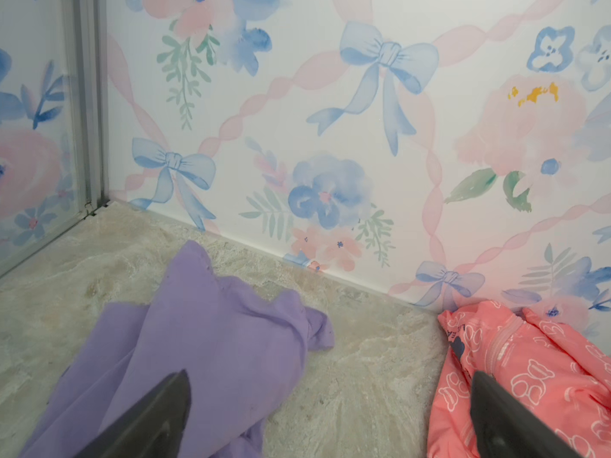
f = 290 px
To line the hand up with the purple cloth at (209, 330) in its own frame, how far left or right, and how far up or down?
14.6 cm to the left, 19.1 cm down
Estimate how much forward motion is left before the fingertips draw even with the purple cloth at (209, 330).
Approx. 21.0 cm
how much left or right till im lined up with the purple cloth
14.6 cm to the left
